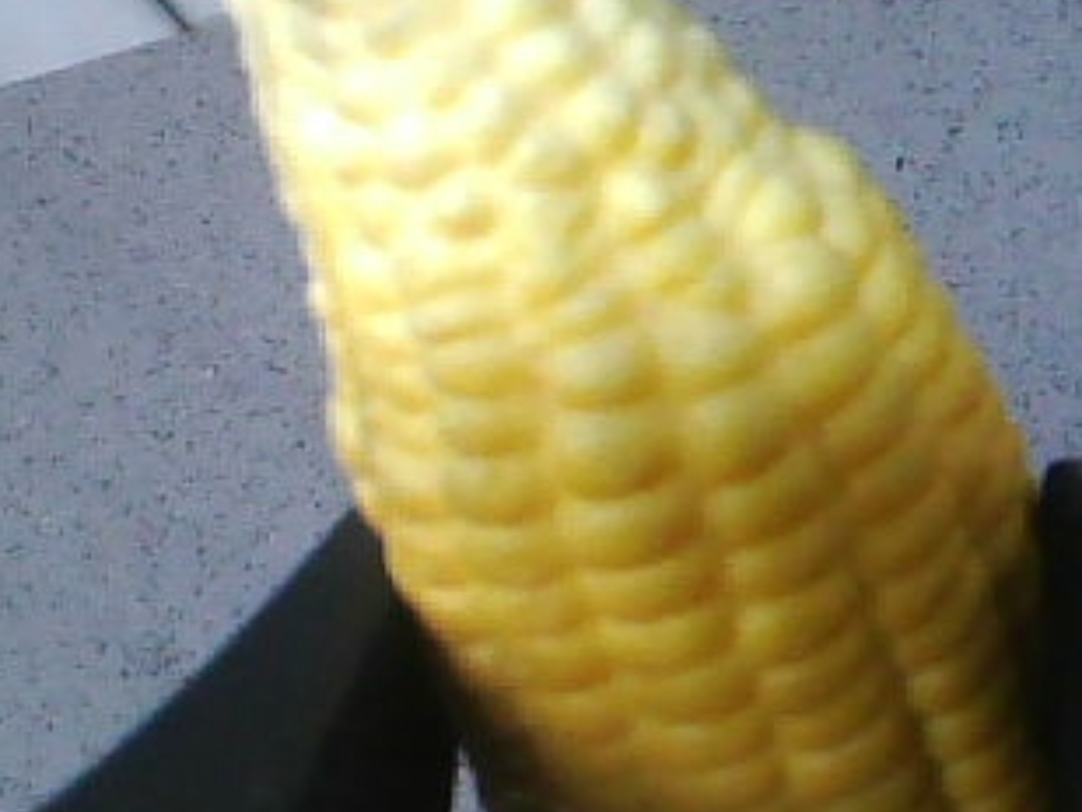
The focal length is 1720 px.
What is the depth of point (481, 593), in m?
0.097
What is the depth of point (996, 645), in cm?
9.1
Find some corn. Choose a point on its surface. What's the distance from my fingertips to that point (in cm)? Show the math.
Where the fingertips would meet: at (735, 584), depth ≈ 12.0 cm
Corn: at (677, 439), depth ≈ 9.3 cm
Ahead = object depth − fingertip depth = 9.3 − 12.0 = -2.7 cm
Right of the fingertips ≈ -0.3 cm
Down from the fingertips ≈ -1.5 cm
Distance = √(ahead² + right² + down²) = √((-2.7)² + (-0.3)² + (-1.5)²) = 3.1 cm
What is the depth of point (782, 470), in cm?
9.5
